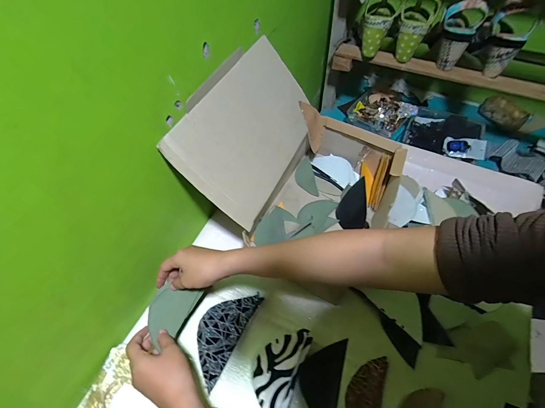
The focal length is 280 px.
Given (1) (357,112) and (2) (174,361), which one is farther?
(1) (357,112)

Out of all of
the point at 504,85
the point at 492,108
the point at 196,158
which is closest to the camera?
the point at 196,158

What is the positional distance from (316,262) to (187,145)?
0.805ft

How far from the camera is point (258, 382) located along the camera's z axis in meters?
0.38

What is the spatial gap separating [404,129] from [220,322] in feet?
2.30

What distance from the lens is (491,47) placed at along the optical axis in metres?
0.60

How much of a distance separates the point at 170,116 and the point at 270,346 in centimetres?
34.8

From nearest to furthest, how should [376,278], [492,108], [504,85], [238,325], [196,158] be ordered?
1. [376,278]
2. [196,158]
3. [238,325]
4. [504,85]
5. [492,108]

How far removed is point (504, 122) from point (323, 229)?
735mm

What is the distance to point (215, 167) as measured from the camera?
450 millimetres

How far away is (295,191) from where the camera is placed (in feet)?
2.06

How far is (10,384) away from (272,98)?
0.55 meters

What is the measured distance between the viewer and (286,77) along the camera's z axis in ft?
1.79

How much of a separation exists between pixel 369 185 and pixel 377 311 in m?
0.25

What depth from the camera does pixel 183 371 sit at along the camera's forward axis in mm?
342

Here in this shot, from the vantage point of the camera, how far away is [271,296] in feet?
1.70

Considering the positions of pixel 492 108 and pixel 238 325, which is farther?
pixel 492 108

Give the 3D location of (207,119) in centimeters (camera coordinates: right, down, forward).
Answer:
(-10.1, -13.1, 44.0)

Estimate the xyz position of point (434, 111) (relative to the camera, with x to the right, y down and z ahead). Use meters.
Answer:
(0.487, -0.278, 0.857)

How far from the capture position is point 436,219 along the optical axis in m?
0.53

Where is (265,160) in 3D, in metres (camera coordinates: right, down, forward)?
(-0.013, -0.080, 0.527)

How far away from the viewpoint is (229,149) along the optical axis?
47.3 cm

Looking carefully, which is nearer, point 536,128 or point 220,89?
point 220,89
